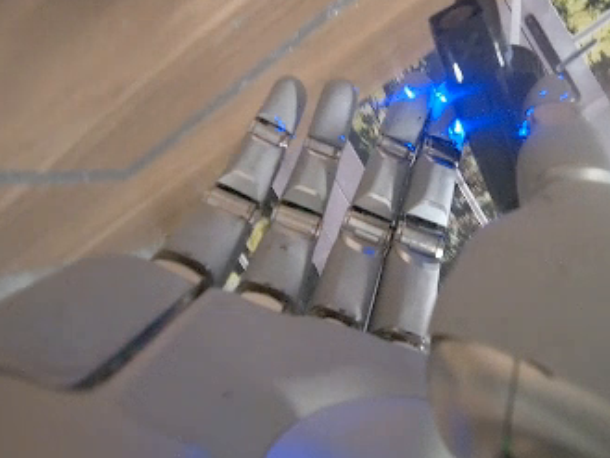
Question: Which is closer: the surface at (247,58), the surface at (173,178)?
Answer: surface at (247,58)

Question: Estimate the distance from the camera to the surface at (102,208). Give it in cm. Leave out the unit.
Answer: 51.8

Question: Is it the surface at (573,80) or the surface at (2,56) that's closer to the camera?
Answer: surface at (2,56)

